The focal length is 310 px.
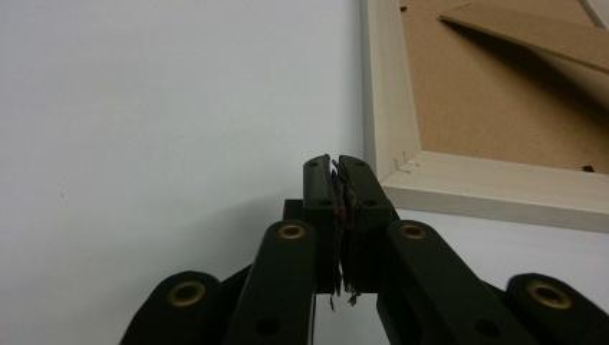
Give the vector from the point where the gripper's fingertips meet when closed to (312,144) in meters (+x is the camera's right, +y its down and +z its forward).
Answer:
(-0.006, -0.021, 0.053)

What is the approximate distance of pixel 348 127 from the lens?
17.4 cm

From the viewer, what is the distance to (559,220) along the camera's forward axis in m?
0.146

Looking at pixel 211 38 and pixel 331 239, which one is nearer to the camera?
pixel 331 239

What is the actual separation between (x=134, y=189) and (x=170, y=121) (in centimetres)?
4.2

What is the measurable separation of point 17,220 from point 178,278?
0.117 meters

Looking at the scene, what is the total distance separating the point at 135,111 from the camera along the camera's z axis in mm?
166

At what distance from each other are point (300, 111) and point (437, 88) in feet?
0.278

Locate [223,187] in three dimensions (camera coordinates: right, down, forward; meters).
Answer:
(-0.038, 0.007, 0.147)

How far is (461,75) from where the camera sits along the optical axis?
19.7 centimetres

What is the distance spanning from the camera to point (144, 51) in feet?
0.625

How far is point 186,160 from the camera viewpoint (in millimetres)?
153

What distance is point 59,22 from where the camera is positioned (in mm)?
197

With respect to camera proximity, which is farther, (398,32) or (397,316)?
(398,32)

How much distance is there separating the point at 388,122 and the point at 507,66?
0.119 meters

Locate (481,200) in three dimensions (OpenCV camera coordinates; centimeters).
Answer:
(8.0, 1.3, 13.9)

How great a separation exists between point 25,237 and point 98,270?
0.035 m

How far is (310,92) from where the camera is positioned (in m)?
0.186

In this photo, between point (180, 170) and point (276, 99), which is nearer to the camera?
point (180, 170)

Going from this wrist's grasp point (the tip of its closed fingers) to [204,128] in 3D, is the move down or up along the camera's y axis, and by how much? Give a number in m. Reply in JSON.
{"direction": "up", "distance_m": 0.030}

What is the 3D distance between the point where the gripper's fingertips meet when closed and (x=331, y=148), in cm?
5.6

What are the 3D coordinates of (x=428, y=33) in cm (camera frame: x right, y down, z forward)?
(8.8, -9.7, 21.7)

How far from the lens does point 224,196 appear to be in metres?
0.144

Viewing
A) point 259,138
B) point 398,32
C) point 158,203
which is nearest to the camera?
point 158,203

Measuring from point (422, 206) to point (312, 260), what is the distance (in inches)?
3.89

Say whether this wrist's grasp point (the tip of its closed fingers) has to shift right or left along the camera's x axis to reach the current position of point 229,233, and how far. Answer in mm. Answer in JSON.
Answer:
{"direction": "left", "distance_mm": 43}

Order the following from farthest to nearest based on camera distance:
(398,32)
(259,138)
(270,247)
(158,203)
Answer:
(398,32)
(259,138)
(158,203)
(270,247)
